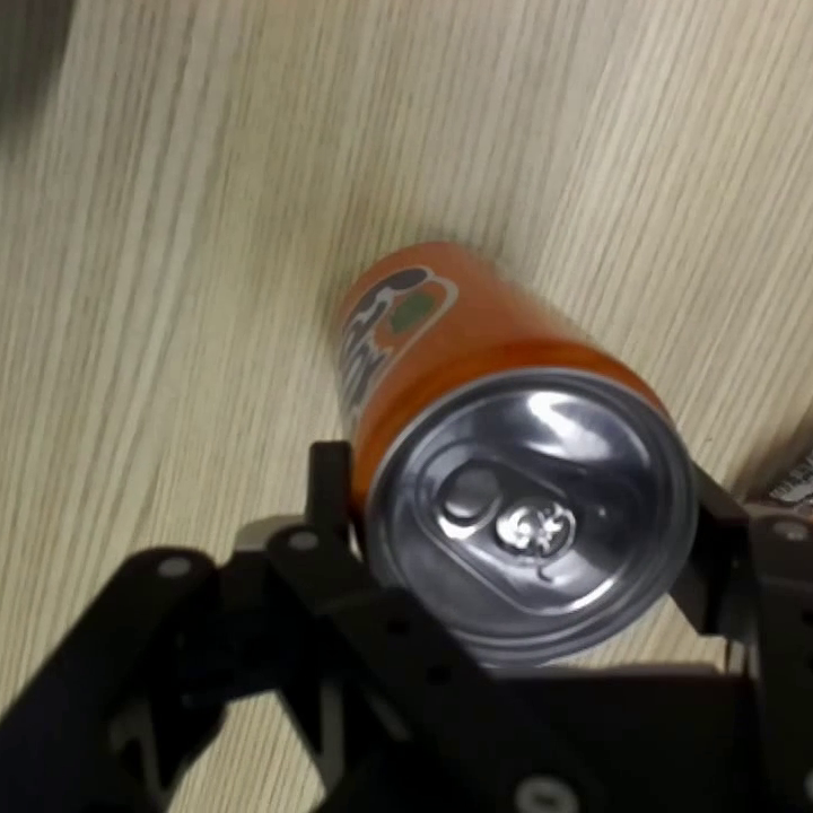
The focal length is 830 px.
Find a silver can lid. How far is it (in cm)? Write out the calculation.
Pixel: (531, 517)
Opposite edges: (421, 415), (653, 603)
Size in the image = sqrt((653 - 421)^2 + (603 - 415)^2) = 299 px
Physical size: about 5.1 cm
Depth = focal length * physical size / size in the image = 830 * 5.1 / 299 = 14.2 cm
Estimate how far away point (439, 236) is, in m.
0.231
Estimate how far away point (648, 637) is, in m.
0.284
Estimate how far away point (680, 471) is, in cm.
13.6
